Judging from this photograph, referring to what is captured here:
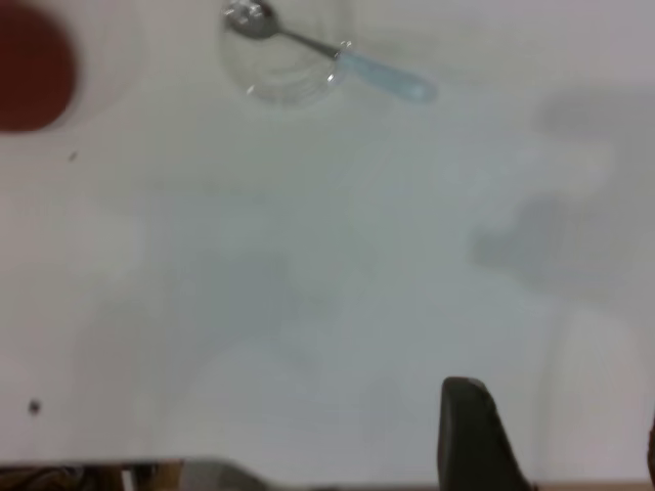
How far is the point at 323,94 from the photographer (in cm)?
40.2

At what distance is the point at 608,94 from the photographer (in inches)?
14.24

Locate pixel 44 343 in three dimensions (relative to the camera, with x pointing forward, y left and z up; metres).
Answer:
(0.491, 0.217, -0.072)

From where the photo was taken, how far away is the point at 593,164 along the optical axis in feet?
1.217

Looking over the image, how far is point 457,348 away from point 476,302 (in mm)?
34

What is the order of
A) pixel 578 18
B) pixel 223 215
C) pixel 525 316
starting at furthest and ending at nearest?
pixel 223 215
pixel 525 316
pixel 578 18

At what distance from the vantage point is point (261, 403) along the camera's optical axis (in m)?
0.455

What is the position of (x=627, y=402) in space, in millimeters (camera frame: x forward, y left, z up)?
(392, -191, -95)

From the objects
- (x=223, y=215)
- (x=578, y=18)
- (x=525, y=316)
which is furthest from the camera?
(x=223, y=215)

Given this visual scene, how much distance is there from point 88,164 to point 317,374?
225 mm

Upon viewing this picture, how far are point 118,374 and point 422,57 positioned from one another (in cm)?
32.0

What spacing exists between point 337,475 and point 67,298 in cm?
24.2

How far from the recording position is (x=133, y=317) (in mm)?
468

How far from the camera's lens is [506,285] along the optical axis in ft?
1.302

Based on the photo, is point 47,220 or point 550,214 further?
point 47,220

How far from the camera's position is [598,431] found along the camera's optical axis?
40.0 centimetres

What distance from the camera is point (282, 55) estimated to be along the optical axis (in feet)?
1.324

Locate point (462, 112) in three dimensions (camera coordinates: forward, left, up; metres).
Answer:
(0.383, -0.086, 0.086)

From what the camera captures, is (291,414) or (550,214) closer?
(550,214)

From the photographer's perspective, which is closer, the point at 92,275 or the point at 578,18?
the point at 578,18

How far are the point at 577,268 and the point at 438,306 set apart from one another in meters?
0.088

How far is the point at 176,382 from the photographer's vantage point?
469 mm

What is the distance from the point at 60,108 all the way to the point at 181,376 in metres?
0.212
